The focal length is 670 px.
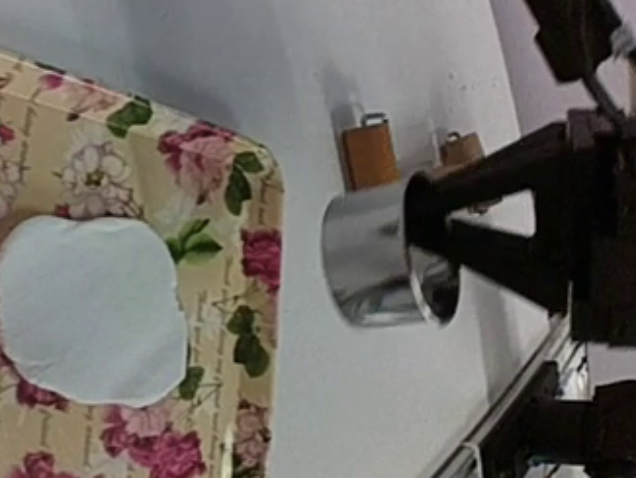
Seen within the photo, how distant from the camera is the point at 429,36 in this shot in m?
0.553

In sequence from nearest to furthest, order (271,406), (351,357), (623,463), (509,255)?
(509,255), (271,406), (351,357), (623,463)

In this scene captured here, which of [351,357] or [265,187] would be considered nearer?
[265,187]

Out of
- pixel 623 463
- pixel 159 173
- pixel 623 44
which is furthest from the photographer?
pixel 623 463

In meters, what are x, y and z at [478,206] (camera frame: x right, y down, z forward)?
(0.065, -0.013, 0.266)

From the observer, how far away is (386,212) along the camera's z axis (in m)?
0.272

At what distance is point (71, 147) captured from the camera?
0.859 feet

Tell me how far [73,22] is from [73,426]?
0.573 ft

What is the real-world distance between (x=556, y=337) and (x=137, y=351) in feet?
1.895

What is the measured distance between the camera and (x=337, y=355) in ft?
1.333

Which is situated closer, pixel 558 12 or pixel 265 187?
pixel 558 12

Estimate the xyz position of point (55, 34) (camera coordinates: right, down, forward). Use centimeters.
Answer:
(-11.2, -8.9, 26.2)

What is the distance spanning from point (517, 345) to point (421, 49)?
12.19 inches

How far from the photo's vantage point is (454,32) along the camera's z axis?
0.597m

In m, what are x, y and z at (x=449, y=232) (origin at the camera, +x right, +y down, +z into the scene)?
(0.055, -0.003, 0.276)

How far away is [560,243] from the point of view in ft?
0.818

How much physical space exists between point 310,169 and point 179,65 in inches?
4.37

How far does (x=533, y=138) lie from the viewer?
0.267m

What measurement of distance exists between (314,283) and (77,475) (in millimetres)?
184

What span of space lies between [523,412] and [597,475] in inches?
4.00

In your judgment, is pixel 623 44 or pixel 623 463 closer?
pixel 623 44

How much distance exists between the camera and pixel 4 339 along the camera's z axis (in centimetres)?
22.3

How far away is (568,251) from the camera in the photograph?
244 millimetres
